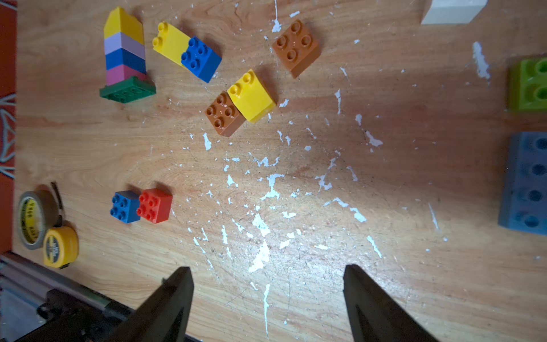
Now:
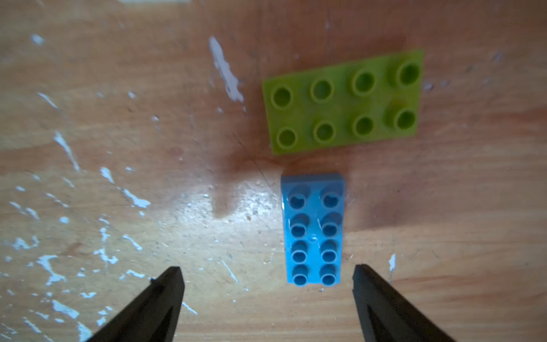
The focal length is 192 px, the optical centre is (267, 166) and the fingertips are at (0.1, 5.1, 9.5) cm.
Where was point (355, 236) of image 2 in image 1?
out of view
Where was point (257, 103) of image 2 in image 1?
[501, 79]
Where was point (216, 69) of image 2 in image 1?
[473, 59]
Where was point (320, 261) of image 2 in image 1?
out of view
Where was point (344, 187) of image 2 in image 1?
out of view
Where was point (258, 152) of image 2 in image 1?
[493, 113]
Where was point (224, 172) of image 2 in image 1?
[455, 126]
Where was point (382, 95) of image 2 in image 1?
out of view
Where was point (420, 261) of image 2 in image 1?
out of view
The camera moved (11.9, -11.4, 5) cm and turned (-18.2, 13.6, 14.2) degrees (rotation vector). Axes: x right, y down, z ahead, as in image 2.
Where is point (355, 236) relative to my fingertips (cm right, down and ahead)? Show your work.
In image 1: out of view, so can't triangulate
Estimated depth ≈ 11.5 cm
Right of the camera ≈ 5.3 cm
Down from the camera ≈ 3.9 cm
Offset = (right, down, depth) - fingertips = (5.3, 3.9, 11.5) - (0.1, 5.1, 9.5) = (5.2, -1.2, 2.0) cm
Would the fingertips close on that exact spot? no
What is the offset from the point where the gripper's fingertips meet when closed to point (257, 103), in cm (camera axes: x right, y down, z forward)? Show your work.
In image 1: (501, 79)
Lens distortion: small
Corrected for the turn = (501, 79) rotated by (18.2, -13.6, -14.2) degrees = (418, -31)
Disparity in x = 418 - 257 = 161 px
Pixels from centre = 418 - 267 = 151 px
Depth = (focal length · move right - pixels from centre · move ahead) / disparity = (192 · 11.9 - 151 · 5) / 161 = (2284.8 - 755) / 161 = 1529.8 / 161 = 9.5 cm
Right of the camera ≈ -0.5 cm
Down from the camera ≈ -2.9 cm
Offset = (right, down, depth) - fingertips = (-0.5, -2.9, 9.5) - (0.1, 5.1, 9.5) = (-0.6, -8.0, 0.0) cm
Would the fingertips close on that exact spot? no
